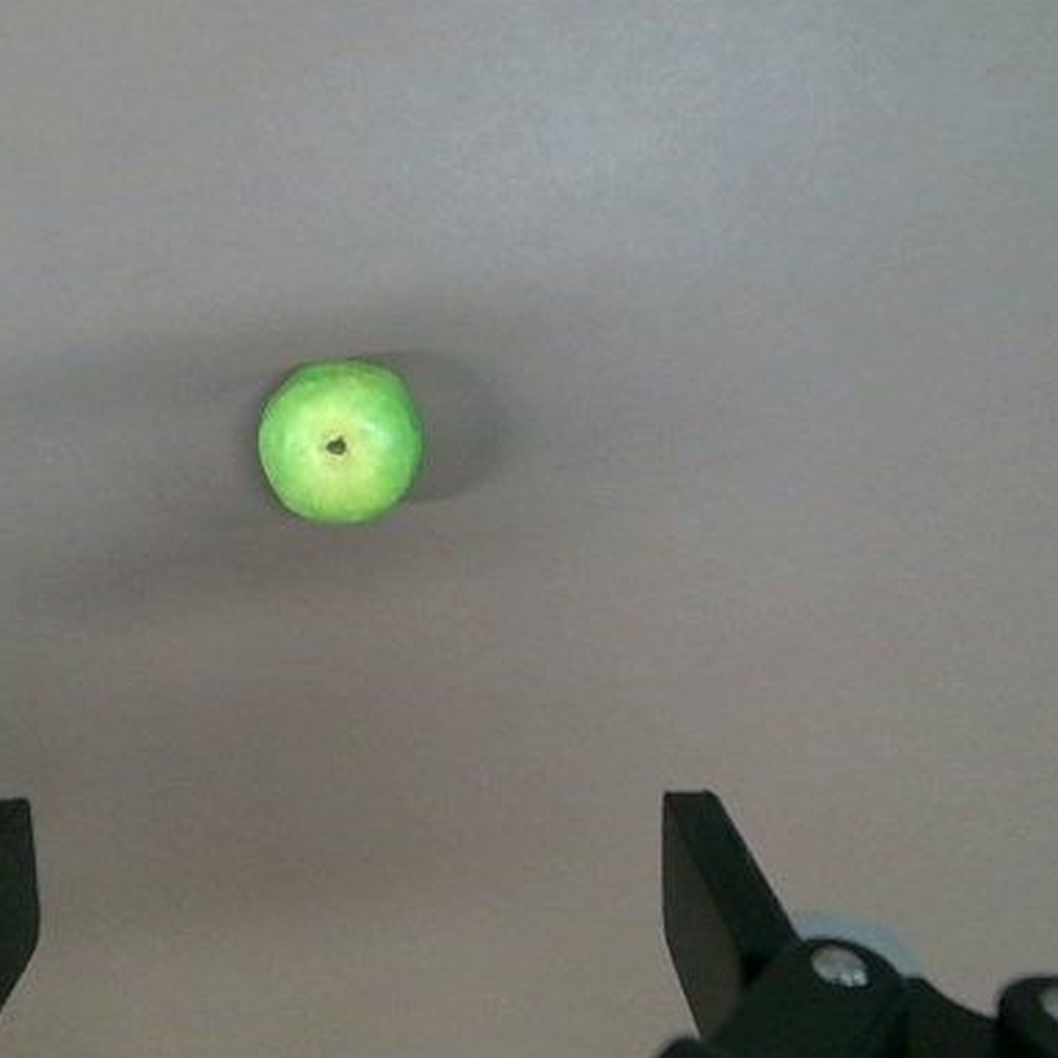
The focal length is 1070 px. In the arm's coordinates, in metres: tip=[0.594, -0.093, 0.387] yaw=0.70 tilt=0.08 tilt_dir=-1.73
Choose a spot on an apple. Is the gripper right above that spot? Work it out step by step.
Apple: at (343, 436)
Going straight down, the gripper lands at: (440, 412)
Offset right in the picture: about -0.041 m
Offset up in the picture: about 0.001 m
Picture right, in the arm's axes = (cos(yaw), sin(yaw)) = (cos(0.70), sin(0.70)) = (0.765, 0.644)
Picture up, in the arm's axes = (-sin(yaw), cos(yaw)) = (-0.644, 0.765)
Move = offset right * picture right + offset up * picture up = -0.041 * (0.765, 0.644) + 0.001 * (-0.644, 0.765) = (-0.032, -0.026) m
New position = tip + move = (0.594, -0.093) + (-0.032, -0.026) = (0.562, -0.119) m
Distance to move = sqrt((-0.032)^2 + (-0.026)^2) = 0.041 m
Lined up (within 0.02 m)? 0.041 >= 0.02, so no
